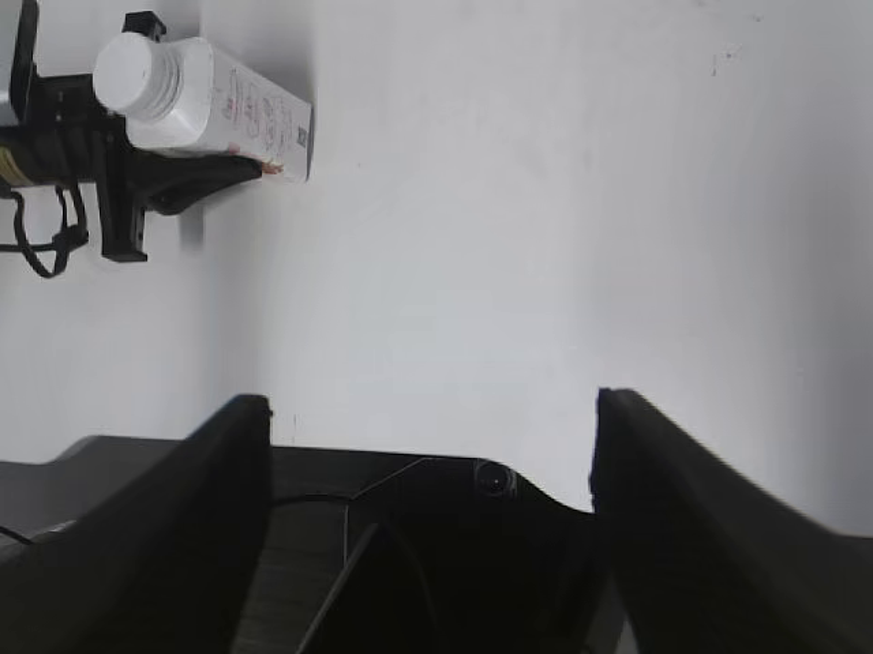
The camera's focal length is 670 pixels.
From this photo, how wide is the bottle near (205,94)? [centimetres] Number only.
5.7
Length of the bottle near (205,94)? [centimetres] Number only.
12.7
Depth estimate for the bottle near (205,94), please. [centimetres] Number only.
33.7
